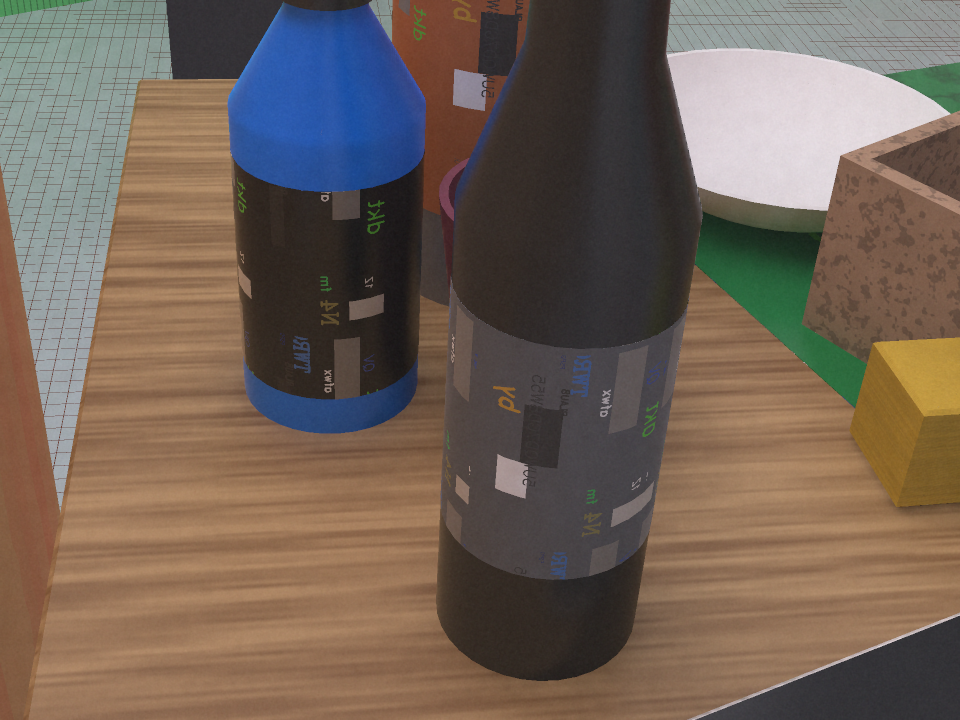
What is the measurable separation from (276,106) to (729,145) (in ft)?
1.036

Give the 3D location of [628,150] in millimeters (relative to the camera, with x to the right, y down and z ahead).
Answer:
(33, -46, 295)

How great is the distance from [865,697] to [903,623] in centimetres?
4.4

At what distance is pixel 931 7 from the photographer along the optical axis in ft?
11.166

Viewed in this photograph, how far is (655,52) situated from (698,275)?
28.0cm

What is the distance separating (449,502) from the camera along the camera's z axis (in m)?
0.366

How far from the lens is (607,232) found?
29.9 centimetres

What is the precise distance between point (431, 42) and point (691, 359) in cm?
15.4

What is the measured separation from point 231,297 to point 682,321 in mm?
251

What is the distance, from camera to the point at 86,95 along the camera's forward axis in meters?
2.726

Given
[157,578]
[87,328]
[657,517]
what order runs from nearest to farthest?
[157,578] → [657,517] → [87,328]

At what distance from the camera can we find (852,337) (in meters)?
0.520

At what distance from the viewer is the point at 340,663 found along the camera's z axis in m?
0.382

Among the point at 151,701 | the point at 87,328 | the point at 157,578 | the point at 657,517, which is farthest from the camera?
the point at 87,328

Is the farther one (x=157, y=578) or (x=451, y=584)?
(x=157, y=578)

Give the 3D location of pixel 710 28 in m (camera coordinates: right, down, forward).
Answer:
(0.550, -0.792, 3.206)

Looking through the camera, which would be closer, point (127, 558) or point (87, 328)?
point (127, 558)

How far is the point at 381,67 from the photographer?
1.342 ft

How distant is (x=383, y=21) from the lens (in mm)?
3134

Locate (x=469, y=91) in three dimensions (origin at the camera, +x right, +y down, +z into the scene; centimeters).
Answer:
(-0.4, -9.6, 48.1)

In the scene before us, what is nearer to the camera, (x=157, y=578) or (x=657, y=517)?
(x=157, y=578)

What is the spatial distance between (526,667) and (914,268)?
21.6cm

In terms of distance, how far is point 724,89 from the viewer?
68.0cm
